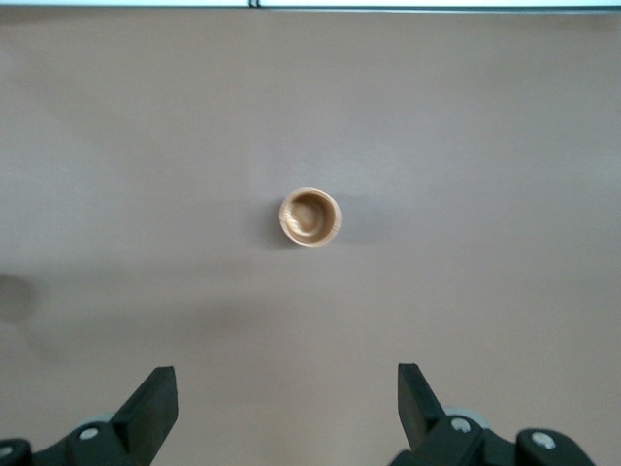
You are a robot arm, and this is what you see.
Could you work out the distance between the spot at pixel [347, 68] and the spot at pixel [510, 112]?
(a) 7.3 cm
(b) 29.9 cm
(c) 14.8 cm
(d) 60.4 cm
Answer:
b
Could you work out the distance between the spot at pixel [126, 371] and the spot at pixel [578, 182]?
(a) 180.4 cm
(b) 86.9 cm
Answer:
b
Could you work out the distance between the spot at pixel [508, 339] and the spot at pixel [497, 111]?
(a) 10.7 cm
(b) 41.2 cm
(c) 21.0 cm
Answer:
b
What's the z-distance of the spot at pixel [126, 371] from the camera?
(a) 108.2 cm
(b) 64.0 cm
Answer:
b
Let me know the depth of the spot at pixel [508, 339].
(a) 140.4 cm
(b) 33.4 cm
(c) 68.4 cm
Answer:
c
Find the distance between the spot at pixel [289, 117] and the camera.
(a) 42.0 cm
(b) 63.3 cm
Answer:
b
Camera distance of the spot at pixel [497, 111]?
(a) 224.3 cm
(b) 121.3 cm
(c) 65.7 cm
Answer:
c
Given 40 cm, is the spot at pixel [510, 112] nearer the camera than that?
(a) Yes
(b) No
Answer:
b
